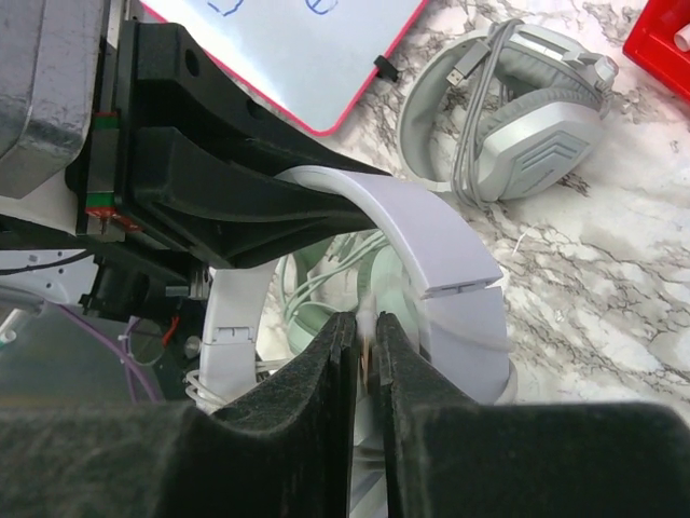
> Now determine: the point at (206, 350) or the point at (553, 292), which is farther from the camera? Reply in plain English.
I'd go with the point at (553, 292).
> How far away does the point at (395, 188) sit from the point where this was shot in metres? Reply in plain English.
I'd estimate 0.157 metres.
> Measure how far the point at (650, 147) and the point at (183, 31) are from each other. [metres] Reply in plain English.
That's roughly 0.417 metres.
